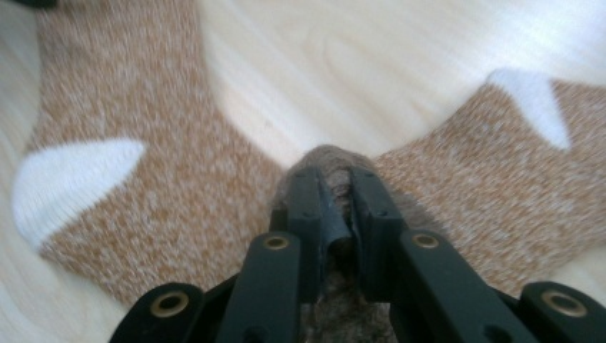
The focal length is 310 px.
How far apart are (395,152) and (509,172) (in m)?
0.057

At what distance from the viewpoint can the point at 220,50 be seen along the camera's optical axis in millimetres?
189

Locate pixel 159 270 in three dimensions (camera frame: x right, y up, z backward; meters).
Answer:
(-0.059, -0.041, -0.128)

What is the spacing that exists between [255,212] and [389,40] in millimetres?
132

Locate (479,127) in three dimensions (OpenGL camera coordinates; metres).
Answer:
(0.094, 0.023, -0.164)

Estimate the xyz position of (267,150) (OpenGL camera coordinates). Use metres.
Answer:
(-0.018, 0.011, -0.162)

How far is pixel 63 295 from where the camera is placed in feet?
0.442

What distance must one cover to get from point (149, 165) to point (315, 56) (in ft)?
0.361

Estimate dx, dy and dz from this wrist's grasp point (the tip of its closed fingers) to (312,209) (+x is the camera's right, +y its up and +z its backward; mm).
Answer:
(-6, -3, 33)

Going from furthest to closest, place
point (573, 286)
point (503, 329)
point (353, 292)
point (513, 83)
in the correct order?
point (513, 83) > point (573, 286) > point (353, 292) > point (503, 329)

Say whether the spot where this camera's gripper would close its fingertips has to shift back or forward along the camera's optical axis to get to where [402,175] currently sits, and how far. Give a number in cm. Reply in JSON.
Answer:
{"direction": "forward", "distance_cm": 3.7}

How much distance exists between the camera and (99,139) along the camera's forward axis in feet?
0.498

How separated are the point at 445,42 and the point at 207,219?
169mm

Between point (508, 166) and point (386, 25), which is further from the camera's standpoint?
point (386, 25)

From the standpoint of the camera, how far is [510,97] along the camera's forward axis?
0.170 meters

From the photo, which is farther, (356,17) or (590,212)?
(356,17)

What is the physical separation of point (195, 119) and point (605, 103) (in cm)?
21.7

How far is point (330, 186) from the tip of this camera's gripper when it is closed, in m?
0.011

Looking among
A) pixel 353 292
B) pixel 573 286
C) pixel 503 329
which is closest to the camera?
pixel 503 329

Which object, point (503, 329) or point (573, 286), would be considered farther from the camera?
point (573, 286)

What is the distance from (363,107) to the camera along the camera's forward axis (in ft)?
0.558

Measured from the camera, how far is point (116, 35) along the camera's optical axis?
18.2 centimetres

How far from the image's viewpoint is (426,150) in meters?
0.159

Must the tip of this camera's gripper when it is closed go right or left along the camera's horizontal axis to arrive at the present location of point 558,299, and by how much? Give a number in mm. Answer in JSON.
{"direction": "right", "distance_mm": 38}

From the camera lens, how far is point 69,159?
0.481ft

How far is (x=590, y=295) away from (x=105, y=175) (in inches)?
8.67

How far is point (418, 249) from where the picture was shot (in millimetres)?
67
